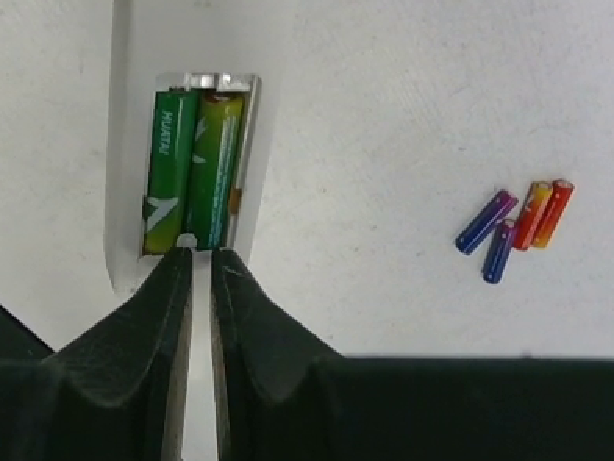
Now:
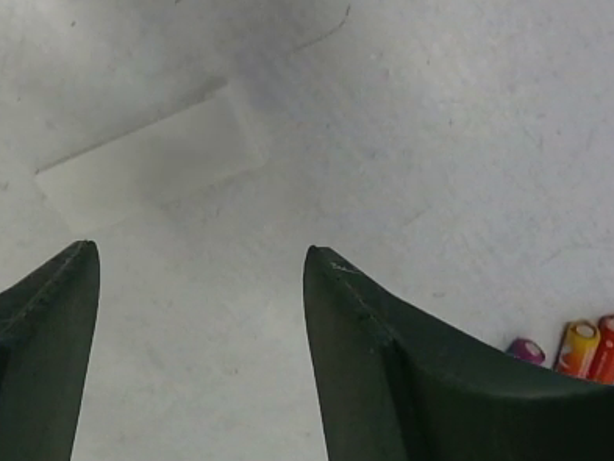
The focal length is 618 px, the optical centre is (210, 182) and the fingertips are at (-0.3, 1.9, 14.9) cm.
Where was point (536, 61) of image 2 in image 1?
out of view
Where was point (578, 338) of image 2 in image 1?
[540, 190]
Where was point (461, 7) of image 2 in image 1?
out of view
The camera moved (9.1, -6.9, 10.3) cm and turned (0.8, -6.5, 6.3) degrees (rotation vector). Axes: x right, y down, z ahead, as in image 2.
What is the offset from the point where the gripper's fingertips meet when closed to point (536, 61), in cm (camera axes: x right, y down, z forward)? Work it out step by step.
Same point in image 1: out of view, so can't triangulate
Depth by eye: about 16.8 cm
Right of the camera = (x - centre x) * depth / focal length = (536 - 210) * 16.8 / 618 = 8.9 cm
Down from the camera = (y - centre y) * depth / focal length = (61 - 182) * 16.8 / 618 = -3.3 cm
From the fingertips = (right, down, depth) - fingertips = (8.9, -3.3, 16.8) - (-0.3, 1.9, 14.9) = (9.2, -5.2, 1.9) cm
Would the fingertips close on that exact spot? no
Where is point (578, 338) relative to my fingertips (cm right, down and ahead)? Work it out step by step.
Same point in image 1: (540, 190)
Lens distortion: small
Corrected for the turn = (540, 190) rotated by (-0.8, 6.5, -6.3) degrees = (635, 157)
Shift in y = 157 - 338 = -181 px
Pixels from centre = 157 - 182 = -25 px
Depth = (focal length * move down - pixels from centre * move ahead) / shift = (618 * (-6.9) - (-25) * 10.3) / (-181) = (-4264.2 - (-257.5)) / (-181) = -4006.7 / (-181) = 22.1 cm
Right of the camera: about 13.3 cm
Down from the camera: about 5.7 cm
From the fingertips = (right, down, depth) - fingertips = (13.3, 5.7, 22.1) - (-0.3, 1.9, 14.9) = (13.6, 3.8, 7.2) cm
Would the fingertips close on that exact spot? no
